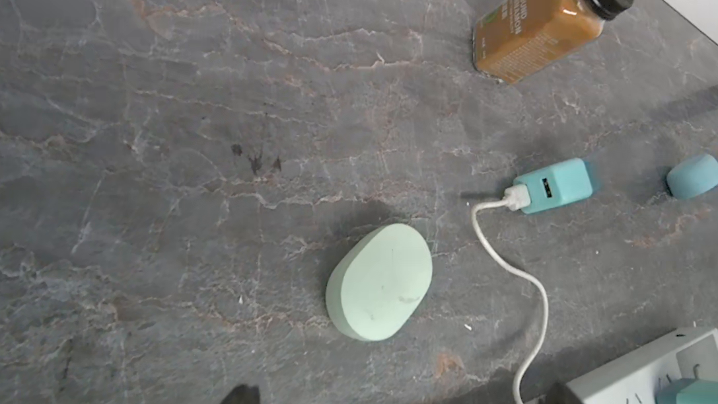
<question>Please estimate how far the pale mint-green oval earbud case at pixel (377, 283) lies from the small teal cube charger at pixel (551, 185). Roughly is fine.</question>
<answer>144 millimeters.</answer>
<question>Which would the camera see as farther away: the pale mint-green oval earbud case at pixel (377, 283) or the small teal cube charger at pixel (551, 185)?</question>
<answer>The small teal cube charger.</answer>
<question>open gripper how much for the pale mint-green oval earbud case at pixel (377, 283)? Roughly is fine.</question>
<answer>60 millimeters.</answer>
